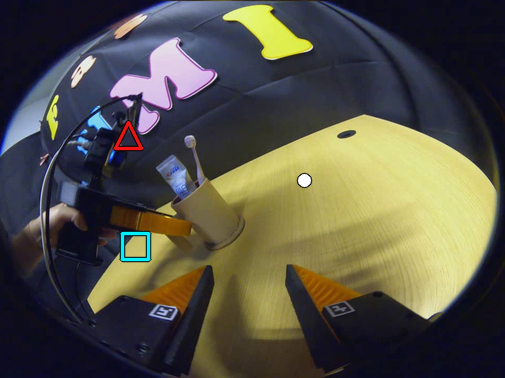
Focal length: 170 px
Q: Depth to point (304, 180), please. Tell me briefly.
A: Approximately 292 mm.
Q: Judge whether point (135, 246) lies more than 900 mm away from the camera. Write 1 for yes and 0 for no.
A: 0
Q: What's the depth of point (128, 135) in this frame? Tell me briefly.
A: Roughly 495 mm.
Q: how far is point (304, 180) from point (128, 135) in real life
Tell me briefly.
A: Looks like 647 mm.
